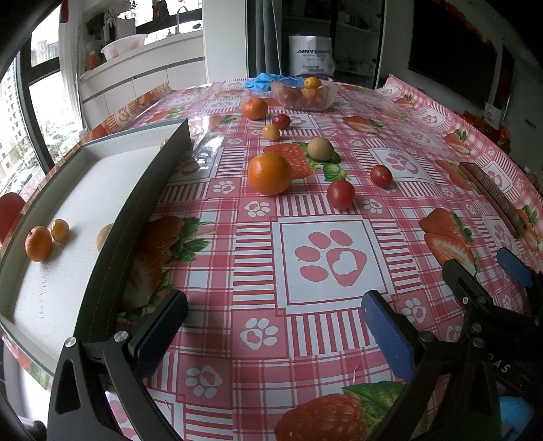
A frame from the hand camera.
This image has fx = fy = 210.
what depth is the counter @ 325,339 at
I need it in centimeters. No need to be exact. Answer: About 10 centimeters.
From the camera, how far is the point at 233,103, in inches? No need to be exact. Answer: About 15 inches.
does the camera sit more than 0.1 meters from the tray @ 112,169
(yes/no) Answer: Yes.
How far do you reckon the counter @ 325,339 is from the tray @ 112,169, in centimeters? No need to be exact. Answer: About 31 centimeters.
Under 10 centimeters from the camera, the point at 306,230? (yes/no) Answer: No.
